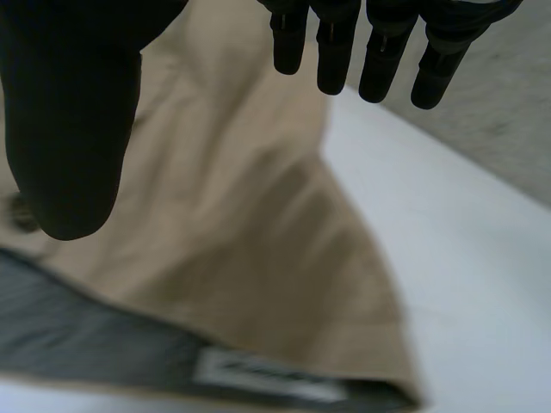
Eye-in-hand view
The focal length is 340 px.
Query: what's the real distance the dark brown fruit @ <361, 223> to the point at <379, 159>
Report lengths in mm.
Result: not visible
